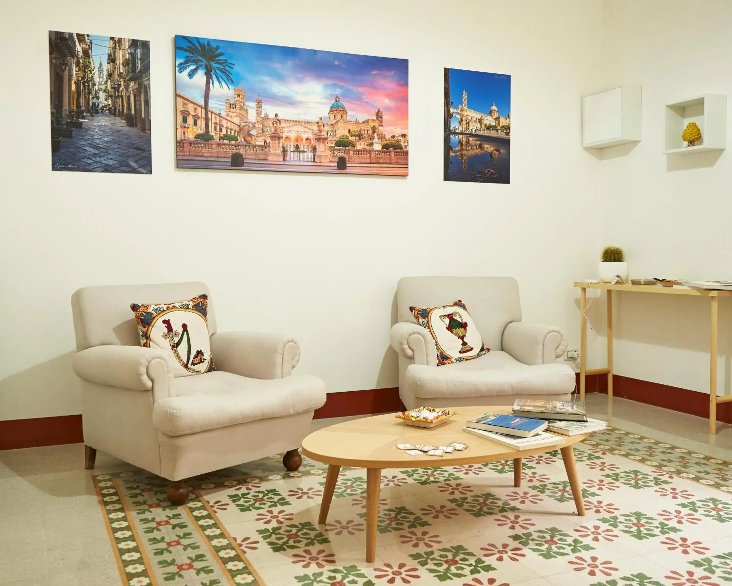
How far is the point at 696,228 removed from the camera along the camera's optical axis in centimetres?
429

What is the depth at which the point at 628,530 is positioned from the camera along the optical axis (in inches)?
97.6

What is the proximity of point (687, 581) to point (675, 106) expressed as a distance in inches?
127

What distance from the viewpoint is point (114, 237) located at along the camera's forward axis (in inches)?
150

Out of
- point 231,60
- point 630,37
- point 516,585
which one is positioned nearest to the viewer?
point 516,585

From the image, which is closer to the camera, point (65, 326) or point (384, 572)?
point (384, 572)

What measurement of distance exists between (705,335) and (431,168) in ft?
6.74

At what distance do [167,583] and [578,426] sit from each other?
153cm

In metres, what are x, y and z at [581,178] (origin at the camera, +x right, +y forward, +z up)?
(1.61, 5.03, 0.85)

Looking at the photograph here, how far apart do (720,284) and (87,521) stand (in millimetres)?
3427

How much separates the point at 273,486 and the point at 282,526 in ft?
1.53

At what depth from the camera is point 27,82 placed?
3.60 meters

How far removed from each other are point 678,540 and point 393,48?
131 inches

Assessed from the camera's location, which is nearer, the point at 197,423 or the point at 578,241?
the point at 197,423

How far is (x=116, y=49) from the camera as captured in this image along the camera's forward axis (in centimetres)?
376

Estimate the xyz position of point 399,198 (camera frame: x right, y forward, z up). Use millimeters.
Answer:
(223, 4480, 626)

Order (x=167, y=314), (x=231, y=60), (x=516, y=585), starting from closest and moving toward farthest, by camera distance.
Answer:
(x=516, y=585) < (x=167, y=314) < (x=231, y=60)

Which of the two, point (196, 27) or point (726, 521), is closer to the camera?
point (726, 521)

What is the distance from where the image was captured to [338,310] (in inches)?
171

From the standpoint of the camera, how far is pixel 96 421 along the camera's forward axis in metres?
3.16

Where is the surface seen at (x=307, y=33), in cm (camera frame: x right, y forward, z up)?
(-37, 419, 161)

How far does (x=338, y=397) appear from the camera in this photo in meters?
4.35

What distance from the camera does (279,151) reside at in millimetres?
4168
